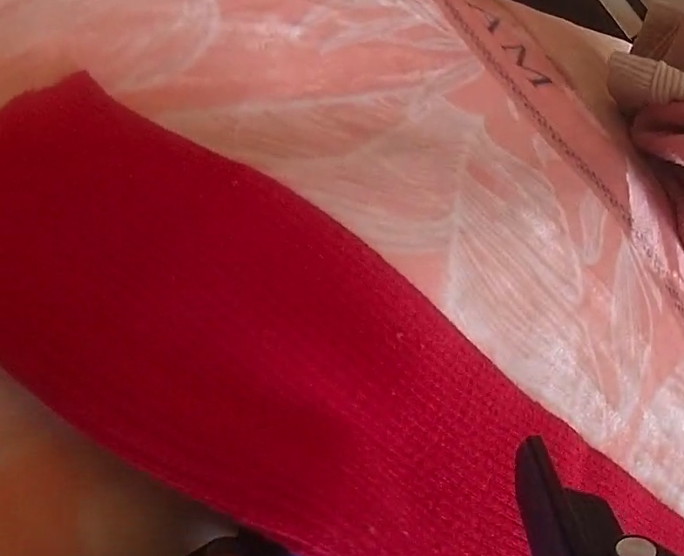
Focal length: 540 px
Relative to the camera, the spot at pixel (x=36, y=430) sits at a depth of 0.09 m.
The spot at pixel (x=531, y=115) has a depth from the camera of 0.29 m.
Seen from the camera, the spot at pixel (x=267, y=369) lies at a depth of 0.11 m.
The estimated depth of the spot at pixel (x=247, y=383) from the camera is 0.11 m.
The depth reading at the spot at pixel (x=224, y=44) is 0.18 m.
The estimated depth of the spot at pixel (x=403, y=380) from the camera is 0.13 m.
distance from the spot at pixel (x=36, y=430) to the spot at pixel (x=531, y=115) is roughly 0.29 m
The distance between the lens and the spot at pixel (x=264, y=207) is 0.14 m.
